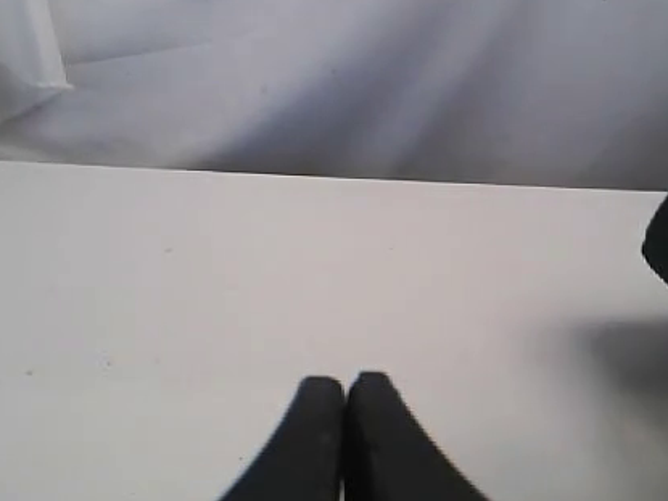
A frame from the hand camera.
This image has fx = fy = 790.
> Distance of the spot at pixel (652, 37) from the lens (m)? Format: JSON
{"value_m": 0.853}
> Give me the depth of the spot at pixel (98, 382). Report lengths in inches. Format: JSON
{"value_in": 17.5}
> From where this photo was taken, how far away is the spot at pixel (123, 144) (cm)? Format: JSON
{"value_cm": 88.6}
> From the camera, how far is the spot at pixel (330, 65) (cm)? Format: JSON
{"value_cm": 84.5}
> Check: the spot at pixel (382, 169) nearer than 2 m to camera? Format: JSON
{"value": true}
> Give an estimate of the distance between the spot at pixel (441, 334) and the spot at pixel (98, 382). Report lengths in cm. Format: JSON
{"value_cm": 20.8}
